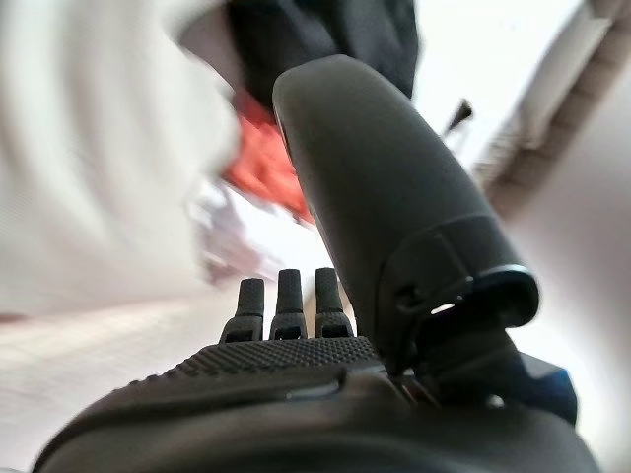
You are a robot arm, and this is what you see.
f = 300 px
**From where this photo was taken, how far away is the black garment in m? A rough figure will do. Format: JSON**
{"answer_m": 0.28}

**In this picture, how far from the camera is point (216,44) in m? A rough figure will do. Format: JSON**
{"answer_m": 0.23}

